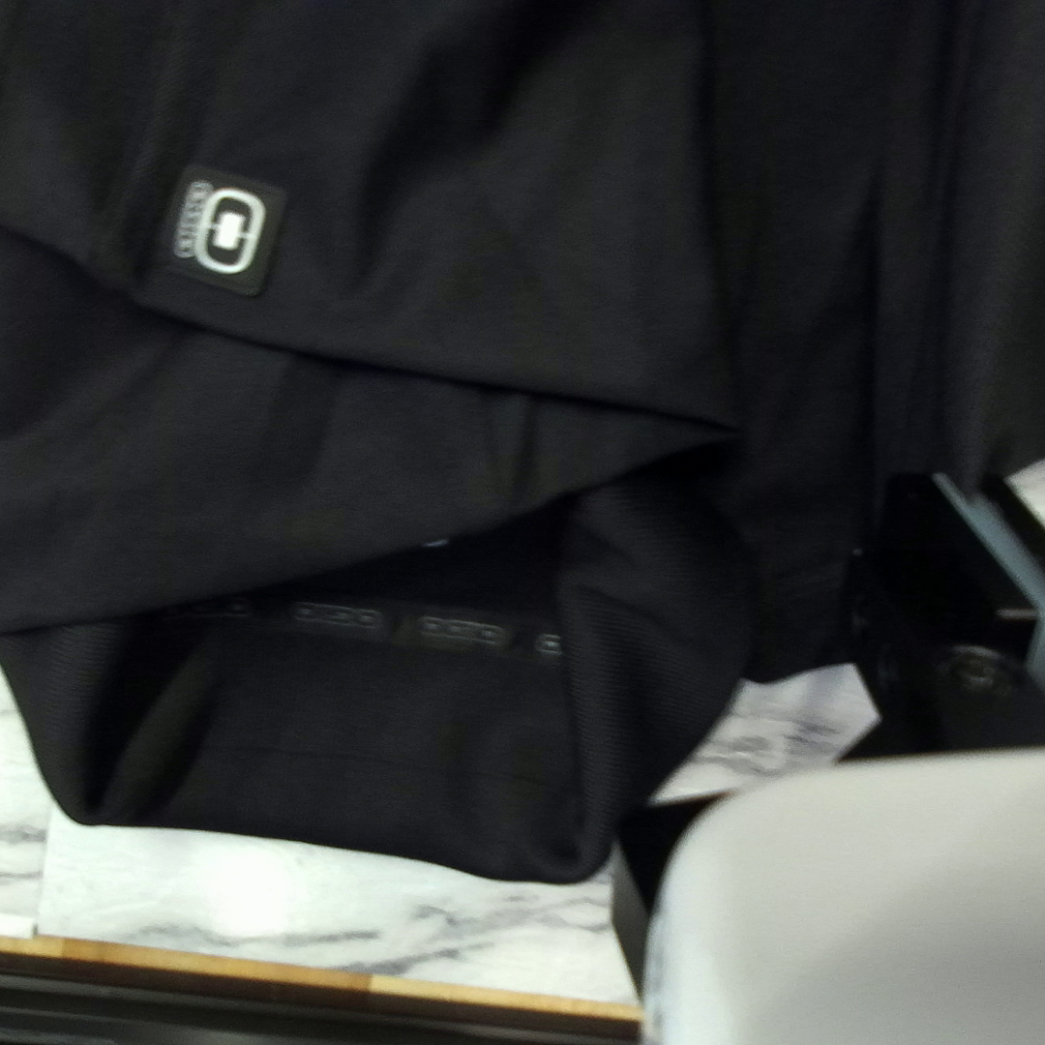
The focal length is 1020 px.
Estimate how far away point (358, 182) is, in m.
0.20
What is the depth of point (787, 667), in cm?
27.4
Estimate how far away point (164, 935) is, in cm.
28.3
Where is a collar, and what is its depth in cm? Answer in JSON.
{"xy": [343, 728], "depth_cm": 26.0}
